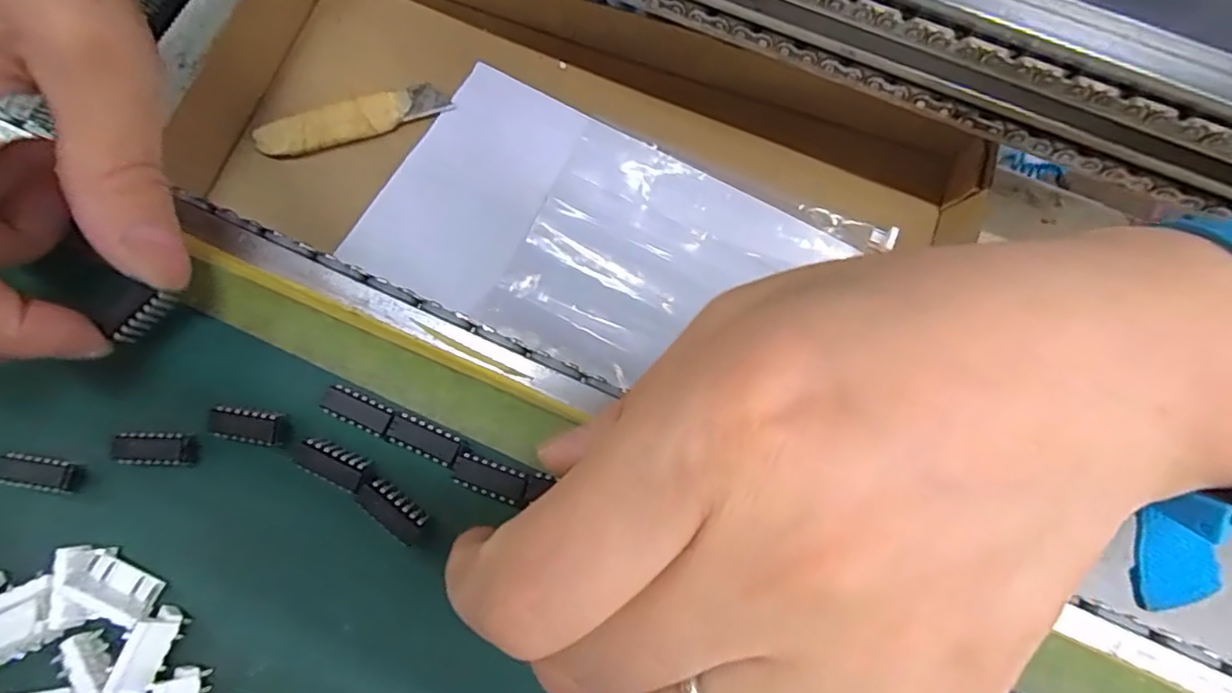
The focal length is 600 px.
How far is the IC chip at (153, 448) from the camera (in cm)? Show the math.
Opposite edges: (109, 448), (198, 450)
Actual span ~ 2.3 cm
Apparent span = sqrt((198 - 109)**2 + (450 - 448)**2) = 89 px
Depth = focal length * actual span / apparent span = 600 * 2.3 / 89 = 15.5 cm
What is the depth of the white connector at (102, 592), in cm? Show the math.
Opposite edges: (54, 552), (152, 610)
Actual span ~ 2.9 cm
Apparent span = sqrt((152 - 54)**2 + (610 - 552)**2) = 114 px
Depth = focal length * actual span / apparent span = 600 * 2.9 / 114 = 15.3 cm
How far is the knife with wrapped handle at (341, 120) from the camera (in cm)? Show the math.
Opposite edges: (254, 145), (446, 96)
Actual span ~ 10.1 cm
Apparent span = sqrt((446 - 254)**2 + (145 - 96)**2) = 198 px
Depth = focal length * actual span / apparent span = 600 * 10.1 / 198 = 30.6 cm
